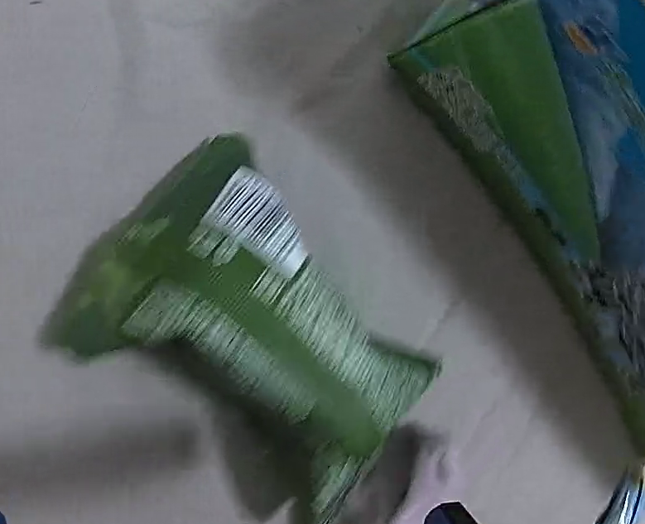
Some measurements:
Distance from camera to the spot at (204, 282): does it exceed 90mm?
Yes.
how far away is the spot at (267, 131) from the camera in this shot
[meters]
About 0.183m from the camera.
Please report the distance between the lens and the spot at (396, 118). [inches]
Maybe 8.1in.
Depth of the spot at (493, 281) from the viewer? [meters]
0.227m, roughly.
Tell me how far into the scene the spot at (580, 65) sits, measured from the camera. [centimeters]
I'd say 12.0cm.
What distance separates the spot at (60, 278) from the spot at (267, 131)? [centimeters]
Looks like 9.1cm.
